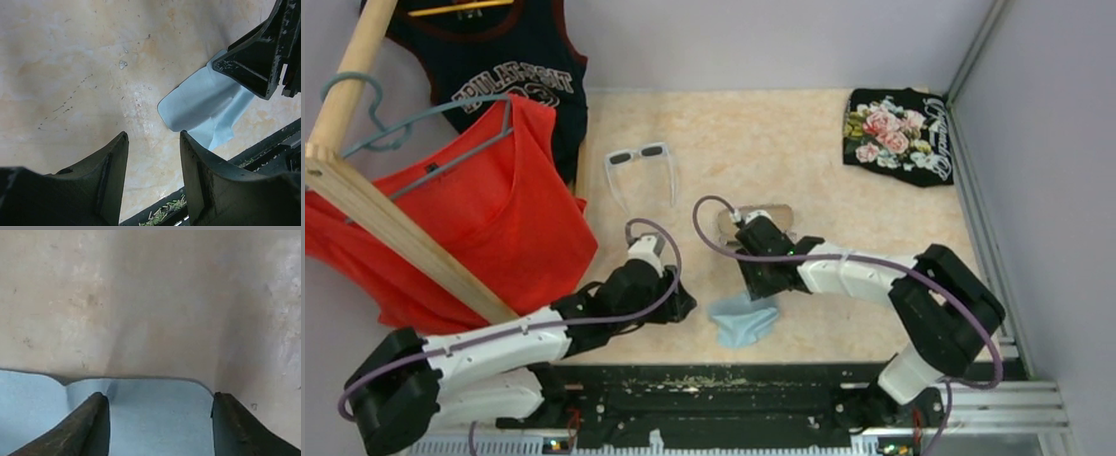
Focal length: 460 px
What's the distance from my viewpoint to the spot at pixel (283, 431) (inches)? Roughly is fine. Relative to the camera, the spot at pixel (283, 431) sits at a depth of 6 inches.
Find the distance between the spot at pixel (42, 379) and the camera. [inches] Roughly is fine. Judging by eye, the spot at pixel (42, 379) is 6 inches from the camera.
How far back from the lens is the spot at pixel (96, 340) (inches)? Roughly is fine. From where the picture was taken, the spot at pixel (96, 340) is about 6 inches away.
